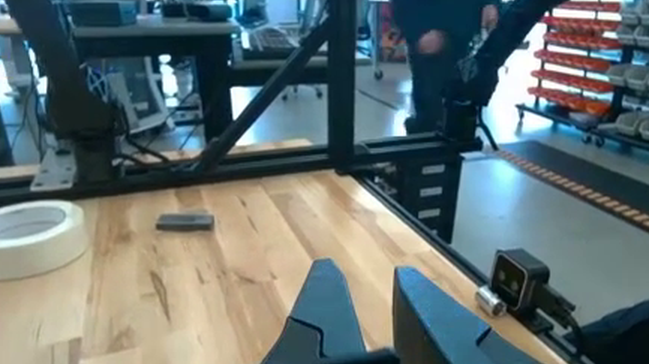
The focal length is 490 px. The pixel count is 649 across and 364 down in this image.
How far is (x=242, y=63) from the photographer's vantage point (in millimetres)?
1198

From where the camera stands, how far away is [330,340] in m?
0.070

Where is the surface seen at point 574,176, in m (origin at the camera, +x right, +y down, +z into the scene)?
(1.511, -0.038, 2.820)

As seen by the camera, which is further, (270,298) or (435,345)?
(270,298)

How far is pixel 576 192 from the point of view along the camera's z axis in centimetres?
257.8

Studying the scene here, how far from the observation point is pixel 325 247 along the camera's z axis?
0.560m

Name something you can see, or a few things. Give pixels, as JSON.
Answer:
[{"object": "white tape roll", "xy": [21, 237]}]

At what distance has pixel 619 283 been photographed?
1753 mm

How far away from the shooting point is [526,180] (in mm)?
2762

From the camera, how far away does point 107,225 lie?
0.617 m

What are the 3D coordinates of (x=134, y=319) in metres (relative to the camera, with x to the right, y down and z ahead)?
(-0.169, 0.124, 0.441)

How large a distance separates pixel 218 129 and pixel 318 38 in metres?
0.567

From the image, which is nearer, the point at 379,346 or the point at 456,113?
the point at 379,346

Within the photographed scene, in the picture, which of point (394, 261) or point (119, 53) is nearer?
point (394, 261)

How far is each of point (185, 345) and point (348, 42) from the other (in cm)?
49.8

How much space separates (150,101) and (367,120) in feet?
5.444

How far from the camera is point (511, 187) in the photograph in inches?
104.99

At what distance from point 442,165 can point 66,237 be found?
597 millimetres
